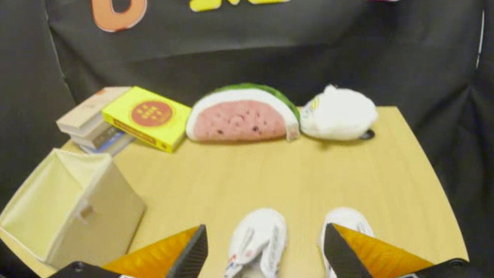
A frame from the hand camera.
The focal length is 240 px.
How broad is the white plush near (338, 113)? 18.9 cm.
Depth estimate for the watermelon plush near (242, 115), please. 59.7 cm.
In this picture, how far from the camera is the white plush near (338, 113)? 56.2 cm.
